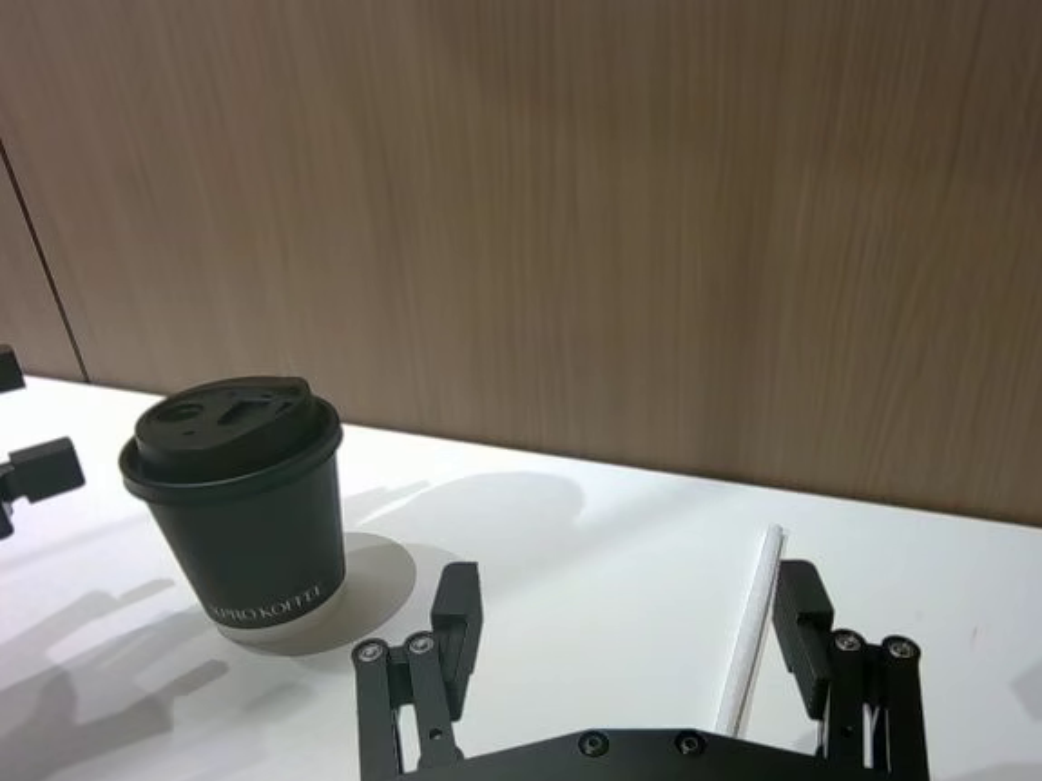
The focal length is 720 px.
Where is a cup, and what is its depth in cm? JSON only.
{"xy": [231, 466], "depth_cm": 27.5}
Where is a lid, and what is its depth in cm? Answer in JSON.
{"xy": [236, 426], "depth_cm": 28.4}
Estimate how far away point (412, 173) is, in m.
0.406
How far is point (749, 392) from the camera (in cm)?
40.6
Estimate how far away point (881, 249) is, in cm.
34.4
